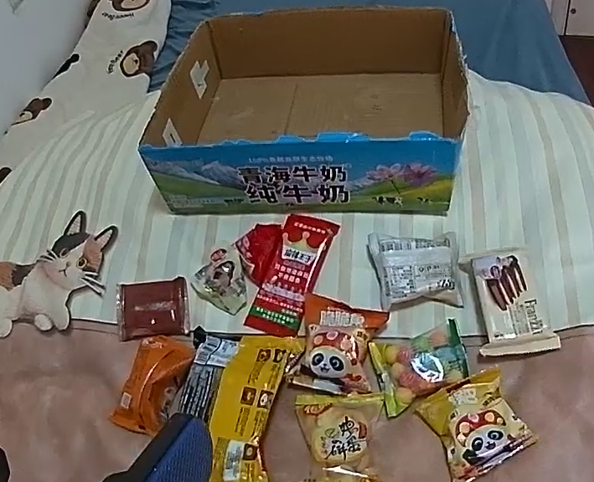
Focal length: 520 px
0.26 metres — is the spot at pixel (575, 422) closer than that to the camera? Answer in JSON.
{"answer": false}
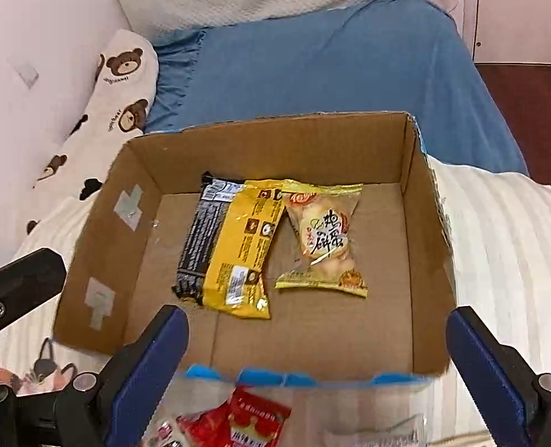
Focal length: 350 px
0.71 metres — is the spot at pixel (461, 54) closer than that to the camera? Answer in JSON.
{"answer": false}
